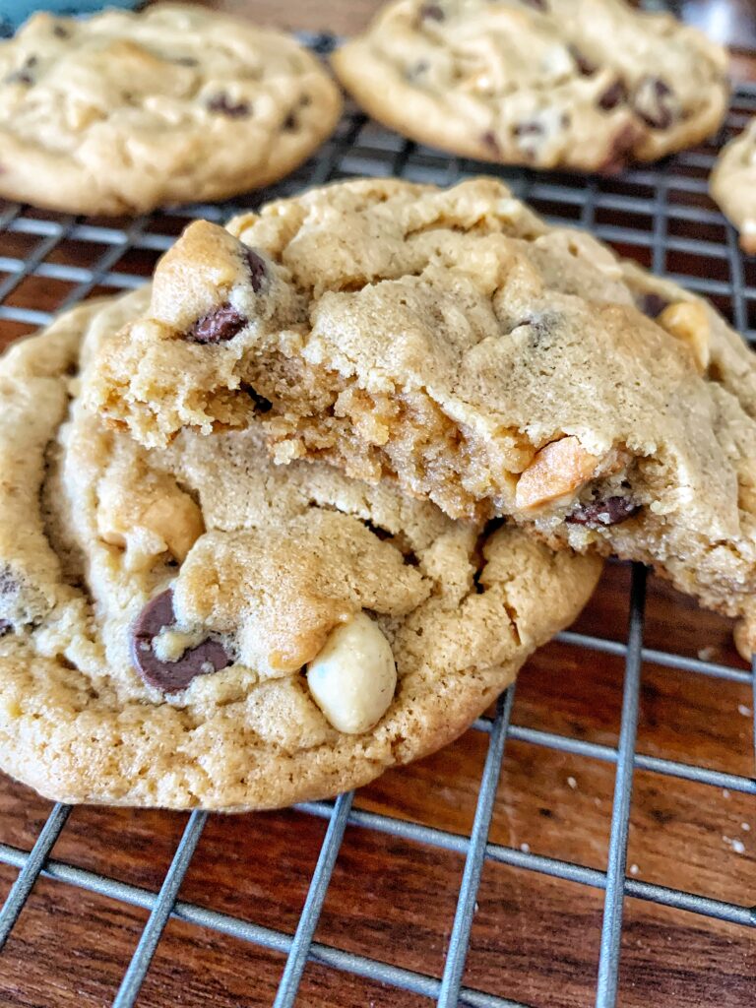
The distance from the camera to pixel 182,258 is 5.4 inches.
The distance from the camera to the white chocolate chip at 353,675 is 5.3 inches.
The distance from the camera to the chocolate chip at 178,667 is 5.3 inches.
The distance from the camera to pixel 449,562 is 5.7 inches.
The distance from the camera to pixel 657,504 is 5.4 inches.
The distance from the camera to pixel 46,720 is 5.2 inches.
